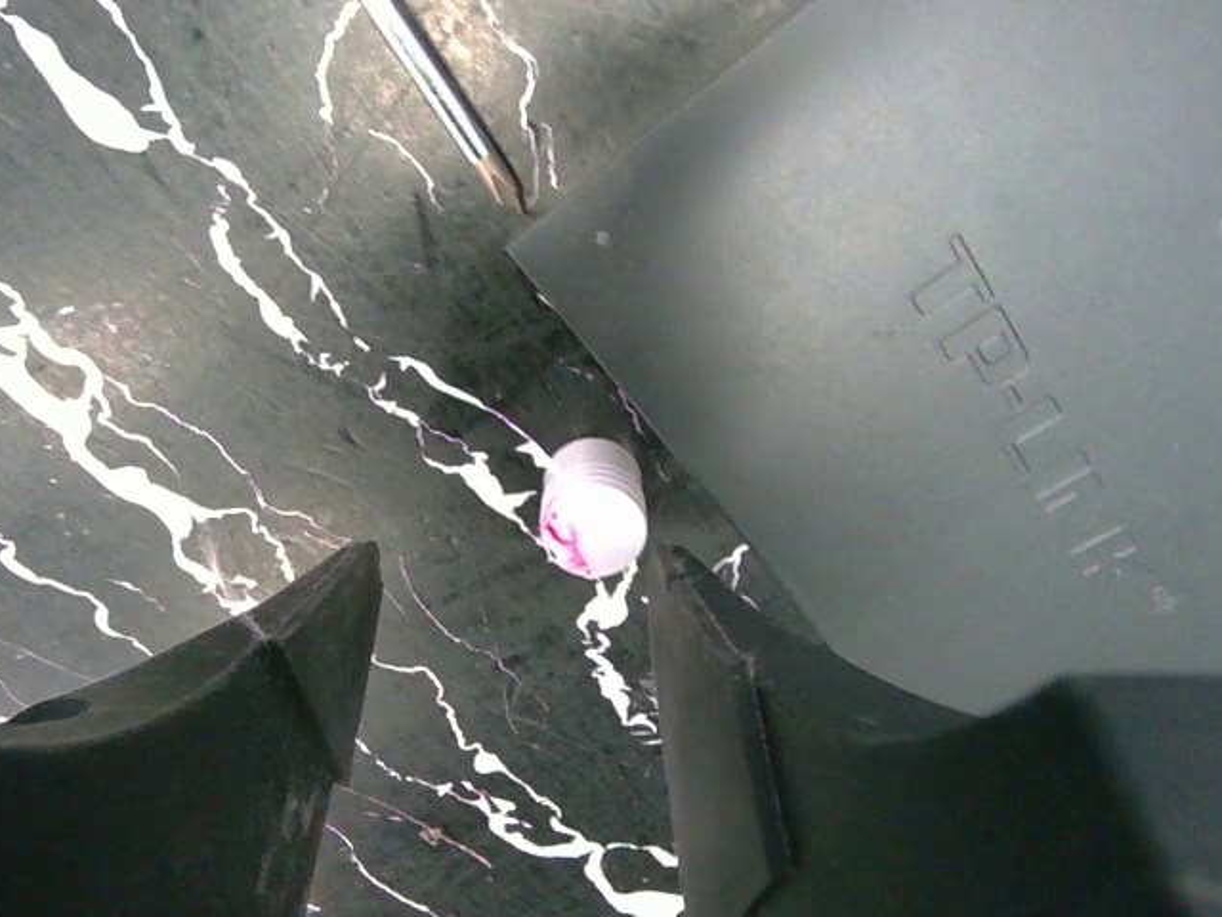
What is the true length of the small white cap, not its size in pixels? Give it in centimetres. Reply in plain English. The actual length of the small white cap is close to 2.7 cm.
Width across the small white cap, please. Give it in centimetres. Reply in plain English. The physical width of the small white cap comes out to 1.9 cm.
